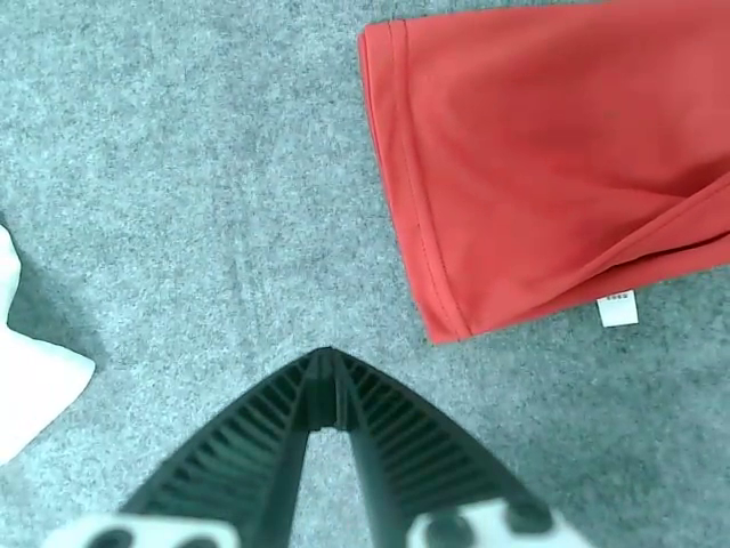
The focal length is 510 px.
If I'm looking through this camera, how far away is the spot at 78,150 (inches)?
10.0

Given the spot at 235,418 and the spot at 678,313, return the one farther from the camera.
spot at 678,313

Along the viewing direction, how far away is the spot at 574,340 (inches)?
9.6

Find the depth of the spot at 472,422. (Unit: inches)
9.9

